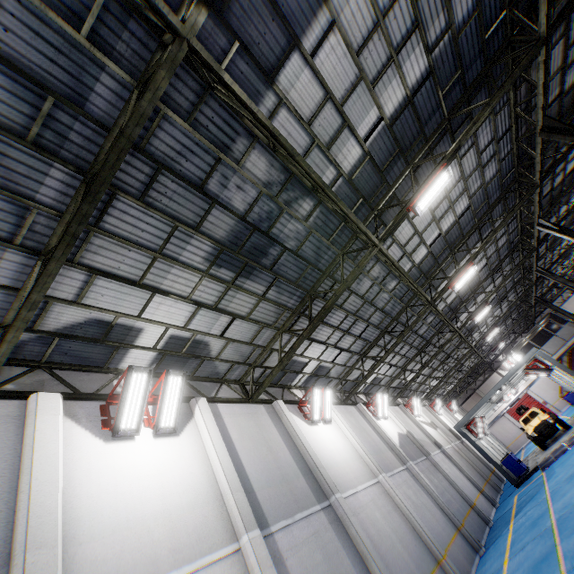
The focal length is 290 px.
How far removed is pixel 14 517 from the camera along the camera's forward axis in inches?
181

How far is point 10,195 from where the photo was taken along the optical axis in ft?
16.6

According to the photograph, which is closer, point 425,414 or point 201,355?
point 201,355

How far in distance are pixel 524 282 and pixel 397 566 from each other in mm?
27009

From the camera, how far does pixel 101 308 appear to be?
23.2 feet

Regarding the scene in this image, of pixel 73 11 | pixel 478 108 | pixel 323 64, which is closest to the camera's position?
pixel 73 11

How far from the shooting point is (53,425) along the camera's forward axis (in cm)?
583

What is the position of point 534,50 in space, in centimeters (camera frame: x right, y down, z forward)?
(736, -702, 852)

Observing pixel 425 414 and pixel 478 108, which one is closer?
pixel 478 108

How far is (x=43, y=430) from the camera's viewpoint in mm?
5641

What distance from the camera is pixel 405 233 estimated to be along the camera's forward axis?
12.4 meters

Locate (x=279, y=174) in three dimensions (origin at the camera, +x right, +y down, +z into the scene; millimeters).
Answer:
(-204, -3007, 7668)

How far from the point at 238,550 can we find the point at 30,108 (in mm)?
9385

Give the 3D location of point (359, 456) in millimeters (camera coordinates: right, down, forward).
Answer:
(3264, 7644, 12977)

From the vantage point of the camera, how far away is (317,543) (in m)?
7.76

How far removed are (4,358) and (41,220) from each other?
107 inches

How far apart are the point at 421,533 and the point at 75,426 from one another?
12.5m

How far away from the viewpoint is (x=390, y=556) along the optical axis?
29.8 feet

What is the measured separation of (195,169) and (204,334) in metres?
5.09

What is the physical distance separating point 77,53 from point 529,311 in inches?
1700

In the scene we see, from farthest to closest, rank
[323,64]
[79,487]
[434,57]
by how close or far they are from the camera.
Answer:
[434,57] > [323,64] > [79,487]

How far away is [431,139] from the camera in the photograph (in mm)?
9750

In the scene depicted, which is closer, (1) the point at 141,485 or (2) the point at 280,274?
(1) the point at 141,485
